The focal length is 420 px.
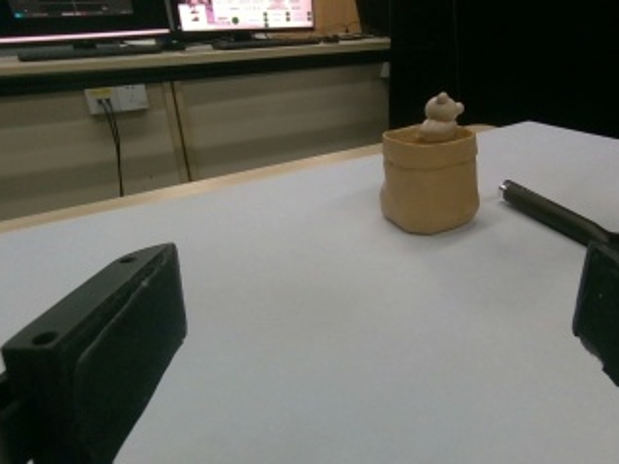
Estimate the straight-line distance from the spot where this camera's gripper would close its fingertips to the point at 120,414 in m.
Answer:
0.069

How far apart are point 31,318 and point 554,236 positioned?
1.249 ft

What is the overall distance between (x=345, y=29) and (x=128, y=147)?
1138mm

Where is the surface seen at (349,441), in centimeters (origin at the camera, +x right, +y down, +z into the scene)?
(1.7, 9.1, 17.9)

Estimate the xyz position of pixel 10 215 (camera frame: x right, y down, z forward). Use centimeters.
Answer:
(-91.3, -5.0, 133.3)

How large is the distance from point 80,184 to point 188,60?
0.528 m

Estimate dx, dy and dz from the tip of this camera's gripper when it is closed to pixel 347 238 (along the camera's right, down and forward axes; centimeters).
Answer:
(1.4, -0.1, 23.4)

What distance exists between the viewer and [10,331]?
0.263 meters

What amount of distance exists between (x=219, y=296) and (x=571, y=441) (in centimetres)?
21.0

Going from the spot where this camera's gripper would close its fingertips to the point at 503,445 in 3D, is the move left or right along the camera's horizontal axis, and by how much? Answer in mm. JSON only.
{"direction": "right", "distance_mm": 65}

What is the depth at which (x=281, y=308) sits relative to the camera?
267 mm

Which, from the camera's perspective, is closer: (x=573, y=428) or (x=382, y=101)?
(x=573, y=428)

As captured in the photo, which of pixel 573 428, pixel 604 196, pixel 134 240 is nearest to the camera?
pixel 573 428

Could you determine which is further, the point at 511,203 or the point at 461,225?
the point at 511,203

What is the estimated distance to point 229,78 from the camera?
146.1cm

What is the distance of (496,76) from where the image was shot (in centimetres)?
116.9

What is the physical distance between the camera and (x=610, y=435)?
0.560ft

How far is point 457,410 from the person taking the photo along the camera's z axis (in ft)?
0.619

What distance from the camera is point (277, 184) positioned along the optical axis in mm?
467

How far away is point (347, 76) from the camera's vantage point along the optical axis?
164.0 centimetres

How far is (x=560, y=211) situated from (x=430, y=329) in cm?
17.9

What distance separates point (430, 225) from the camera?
1.096ft

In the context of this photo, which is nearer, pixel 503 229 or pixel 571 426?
pixel 571 426

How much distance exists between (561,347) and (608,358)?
16.6 cm

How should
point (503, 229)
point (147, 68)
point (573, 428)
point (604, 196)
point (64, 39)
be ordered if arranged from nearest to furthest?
point (573, 428), point (503, 229), point (604, 196), point (147, 68), point (64, 39)

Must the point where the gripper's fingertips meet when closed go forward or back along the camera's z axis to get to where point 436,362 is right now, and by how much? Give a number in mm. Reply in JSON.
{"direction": "forward", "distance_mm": 104}

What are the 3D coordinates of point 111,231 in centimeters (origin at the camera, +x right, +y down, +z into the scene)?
(-17.6, -0.1, 38.3)
